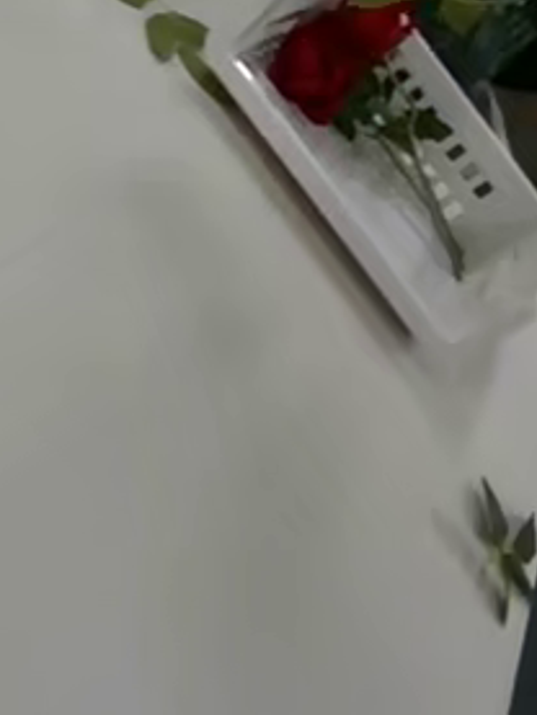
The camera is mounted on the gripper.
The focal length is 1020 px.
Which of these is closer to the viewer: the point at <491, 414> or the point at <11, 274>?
point at <11, 274>
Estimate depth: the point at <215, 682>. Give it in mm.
546
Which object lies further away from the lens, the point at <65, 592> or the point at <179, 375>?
point at <179, 375>
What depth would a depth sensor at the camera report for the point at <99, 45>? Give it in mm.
762
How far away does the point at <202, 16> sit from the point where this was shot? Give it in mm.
932
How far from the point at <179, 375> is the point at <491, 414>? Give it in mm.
428
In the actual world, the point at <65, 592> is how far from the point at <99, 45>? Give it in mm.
444
